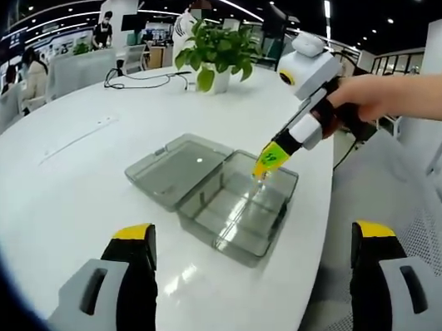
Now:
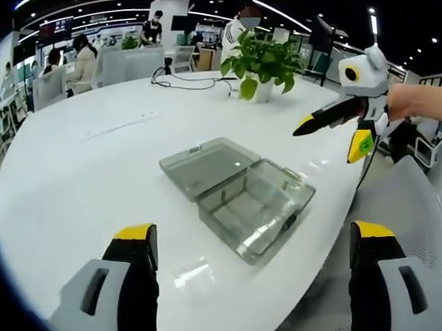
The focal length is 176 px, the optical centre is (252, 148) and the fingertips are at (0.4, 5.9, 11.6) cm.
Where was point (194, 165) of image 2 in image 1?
[162, 169]
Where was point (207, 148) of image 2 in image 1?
[173, 148]
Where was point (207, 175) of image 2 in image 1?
[179, 177]
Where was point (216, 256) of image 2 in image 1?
[208, 264]
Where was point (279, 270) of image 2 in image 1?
[281, 267]
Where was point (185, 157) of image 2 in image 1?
[151, 161]
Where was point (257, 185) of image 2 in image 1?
[234, 180]
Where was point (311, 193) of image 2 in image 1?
[295, 179]
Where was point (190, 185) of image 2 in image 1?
[163, 192]
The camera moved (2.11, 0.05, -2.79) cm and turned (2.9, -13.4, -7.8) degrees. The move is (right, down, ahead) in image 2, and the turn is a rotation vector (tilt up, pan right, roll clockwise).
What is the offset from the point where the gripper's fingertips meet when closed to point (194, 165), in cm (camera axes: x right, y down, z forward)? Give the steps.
Same point in image 1: (162, 169)
Lens distortion: too large to triangulate
Depth by eye ≈ 30.4 cm
Right of the camera ≈ -10.4 cm
Down from the camera ≈ 3.1 cm
Offset = (right, down, depth) - fingertips = (-10.4, 3.1, 30.4) - (0.4, 5.9, 11.6) = (-10.8, -2.8, 18.8) cm
If I closed now, would that point be between the fingertips? no
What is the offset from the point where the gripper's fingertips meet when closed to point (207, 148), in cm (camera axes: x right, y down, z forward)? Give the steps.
Same point in image 1: (173, 148)
Lens distortion: too large to triangulate
Depth by eye ≈ 35.7 cm
Right of the camera = (x - centre x) × depth / focal length = (207 - 252) × 35.7 / 176 = -9.1 cm
Down from the camera = (y - centre y) × depth / focal length = (148 - 148) × 35.7 / 176 = 0.0 cm
Offset = (right, down, depth) - fingertips = (-9.1, 0.0, 35.7) - (0.4, 5.9, 11.6) = (-9.5, -5.9, 24.1) cm
If I closed now, would that point be between the fingertips? no
